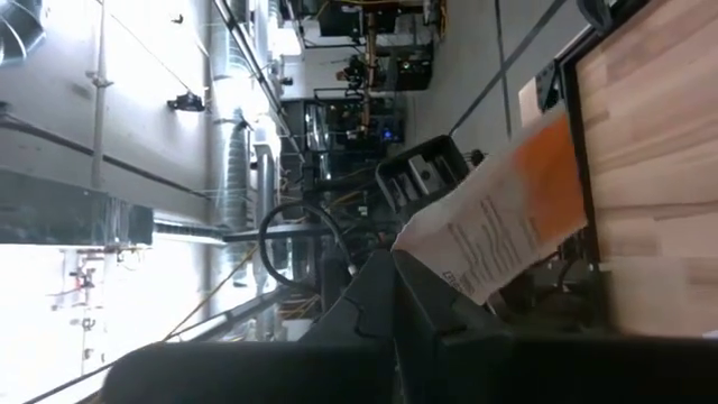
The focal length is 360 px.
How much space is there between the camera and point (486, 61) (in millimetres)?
3090

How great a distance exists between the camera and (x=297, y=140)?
18.459 feet

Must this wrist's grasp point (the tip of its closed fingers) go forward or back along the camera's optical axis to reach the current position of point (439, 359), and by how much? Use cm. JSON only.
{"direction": "back", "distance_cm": 4.7}

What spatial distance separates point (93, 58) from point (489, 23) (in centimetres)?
320.3

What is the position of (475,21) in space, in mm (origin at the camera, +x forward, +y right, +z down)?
(3325, 1094, -1681)

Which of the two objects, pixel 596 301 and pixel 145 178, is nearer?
pixel 596 301

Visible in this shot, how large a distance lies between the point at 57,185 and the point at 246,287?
2811 millimetres

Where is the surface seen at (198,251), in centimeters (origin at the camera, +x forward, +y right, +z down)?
(420.0, -183.1, 54.6)

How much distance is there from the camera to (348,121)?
5.786 m

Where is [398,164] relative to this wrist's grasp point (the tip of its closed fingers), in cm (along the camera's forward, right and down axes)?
(13.4, 1.8, -4.5)

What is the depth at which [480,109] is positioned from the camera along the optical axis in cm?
326.8

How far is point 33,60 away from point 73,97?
332mm

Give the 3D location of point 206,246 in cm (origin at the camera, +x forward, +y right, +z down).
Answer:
(442.9, -182.0, 50.7)

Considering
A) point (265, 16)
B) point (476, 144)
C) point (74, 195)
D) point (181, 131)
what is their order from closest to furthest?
point (74, 195), point (476, 144), point (181, 131), point (265, 16)

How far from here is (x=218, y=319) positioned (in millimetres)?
3287

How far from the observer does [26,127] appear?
2.237 metres

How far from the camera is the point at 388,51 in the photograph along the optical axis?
5.158 meters

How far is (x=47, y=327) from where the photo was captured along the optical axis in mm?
2247

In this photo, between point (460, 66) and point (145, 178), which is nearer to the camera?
point (145, 178)

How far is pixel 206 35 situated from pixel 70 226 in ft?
11.577

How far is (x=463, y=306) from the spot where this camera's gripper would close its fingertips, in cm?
4.1

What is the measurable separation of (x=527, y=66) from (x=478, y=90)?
929mm

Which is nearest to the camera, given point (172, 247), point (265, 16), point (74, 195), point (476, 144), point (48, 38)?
point (74, 195)

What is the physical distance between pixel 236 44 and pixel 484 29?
10.810 feet

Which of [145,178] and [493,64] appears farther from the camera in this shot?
[145,178]

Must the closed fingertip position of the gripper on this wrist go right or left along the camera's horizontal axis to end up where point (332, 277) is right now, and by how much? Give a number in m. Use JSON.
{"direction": "left", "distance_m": 0.030}

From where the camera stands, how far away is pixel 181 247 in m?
3.847
